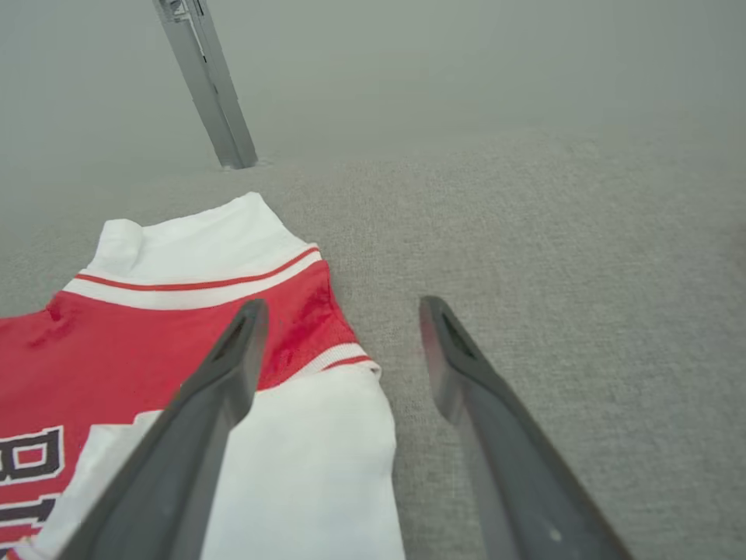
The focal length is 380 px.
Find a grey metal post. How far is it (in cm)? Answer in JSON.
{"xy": [186, 36], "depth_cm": 56.2}
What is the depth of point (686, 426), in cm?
13.7
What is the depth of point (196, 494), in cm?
6.3
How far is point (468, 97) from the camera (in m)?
0.592
